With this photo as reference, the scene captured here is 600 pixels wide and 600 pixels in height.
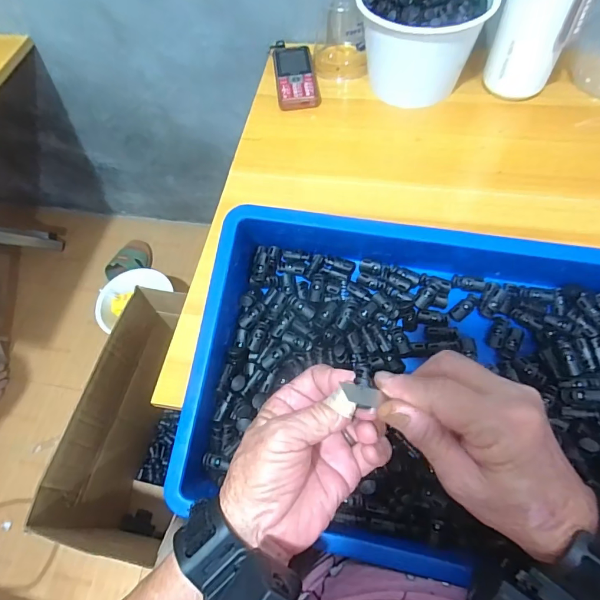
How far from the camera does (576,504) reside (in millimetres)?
225

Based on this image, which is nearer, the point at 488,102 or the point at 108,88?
the point at 488,102

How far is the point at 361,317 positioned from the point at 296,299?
6.0 cm

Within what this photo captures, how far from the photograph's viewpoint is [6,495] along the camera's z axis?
0.850 metres

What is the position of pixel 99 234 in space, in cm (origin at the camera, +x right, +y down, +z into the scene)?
(-58.1, -19.0, 118.1)

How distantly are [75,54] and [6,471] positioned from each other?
855 millimetres

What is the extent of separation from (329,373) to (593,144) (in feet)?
1.614

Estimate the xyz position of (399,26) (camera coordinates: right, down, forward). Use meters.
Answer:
(0.114, -0.311, 0.465)

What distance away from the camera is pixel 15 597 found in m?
0.782

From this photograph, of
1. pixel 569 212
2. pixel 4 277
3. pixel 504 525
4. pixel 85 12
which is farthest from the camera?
pixel 4 277

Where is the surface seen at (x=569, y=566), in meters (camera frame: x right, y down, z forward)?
(0.144, 0.142, 0.217)

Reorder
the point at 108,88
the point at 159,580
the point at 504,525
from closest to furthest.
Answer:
the point at 504,525 < the point at 159,580 < the point at 108,88

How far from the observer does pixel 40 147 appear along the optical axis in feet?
3.294

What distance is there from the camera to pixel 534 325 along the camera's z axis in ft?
1.132

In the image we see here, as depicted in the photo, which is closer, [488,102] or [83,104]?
[488,102]

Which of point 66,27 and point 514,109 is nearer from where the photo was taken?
point 514,109

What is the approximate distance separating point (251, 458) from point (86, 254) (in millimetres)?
1088

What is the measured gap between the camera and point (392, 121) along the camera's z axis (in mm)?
575

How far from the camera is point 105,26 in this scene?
2.300 feet

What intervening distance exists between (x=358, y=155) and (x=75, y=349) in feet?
2.651

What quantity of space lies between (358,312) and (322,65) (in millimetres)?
456

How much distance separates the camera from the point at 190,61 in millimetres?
717

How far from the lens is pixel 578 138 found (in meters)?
0.529
